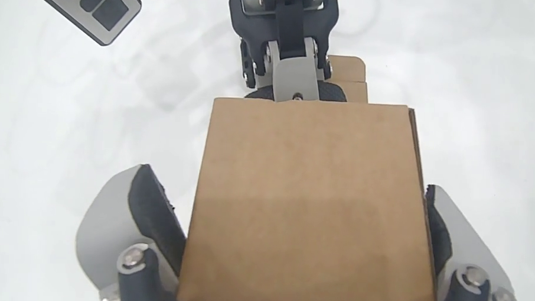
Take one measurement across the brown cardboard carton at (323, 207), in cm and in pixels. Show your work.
True span ≈ 8.0 cm
Edges: (194, 203), (424, 211)
Span in the image = √((424 − 194)² + (211 − 203)²) = 230 px
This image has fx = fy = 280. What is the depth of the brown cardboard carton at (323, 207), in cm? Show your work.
Distance from the camera = focal length × true span ÷ span in the image = 280 × 8.0 ÷ 230 = 9.7 cm
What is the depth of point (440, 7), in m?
0.250
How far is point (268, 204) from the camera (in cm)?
9.9
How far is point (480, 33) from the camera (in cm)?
24.0
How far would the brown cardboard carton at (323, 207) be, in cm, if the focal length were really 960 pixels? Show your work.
Distance from the camera = focal length × true span ÷ span in the image = 960 × 8.0 ÷ 230 = 33.4 cm
